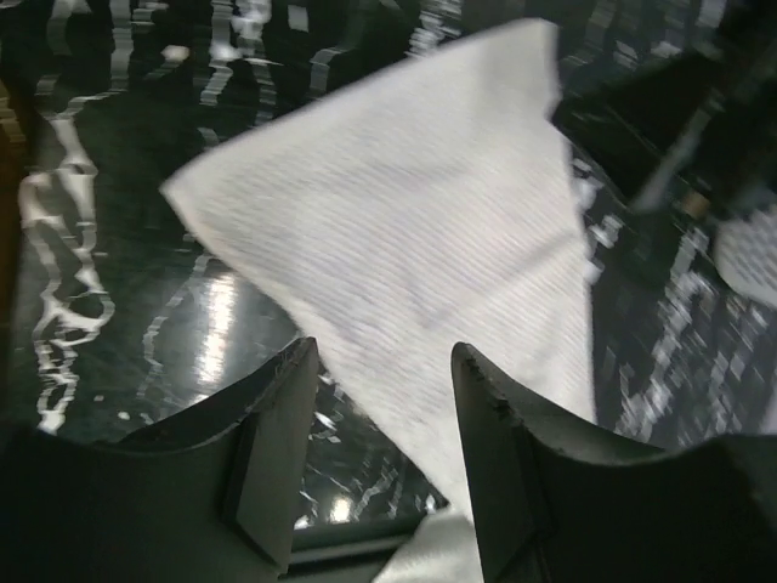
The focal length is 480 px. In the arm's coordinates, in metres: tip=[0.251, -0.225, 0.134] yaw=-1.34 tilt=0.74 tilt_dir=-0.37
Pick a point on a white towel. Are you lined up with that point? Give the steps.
White towel: pixel (401, 211)
Going straight down, the gripper lands at: (281, 275)
Offset right in the picture ≈ 0.072 m
Offset up in the picture ≈ 0.031 m
Picture right, in the arm's axes = (cos(yaw), sin(yaw)) = (cos(-1.34), sin(-1.34)) = (0.229, -0.973)
Picture up, in the arm's axes = (-sin(yaw), cos(yaw)) = (0.973, 0.229)
Move = offset right × picture right + offset up × picture up = 0.072 × (0.229, -0.973) + 0.031 × (0.973, 0.229) = (0.047, -0.063) m
Target = tip + move = (0.251, -0.225) + (0.047, -0.063) = (0.298, -0.288) m
Length of the move = √(0.047² + (-0.063)²) = 0.079 m
Lined up (within 0.02 m)? 0.079 ≥ 0.02, so no
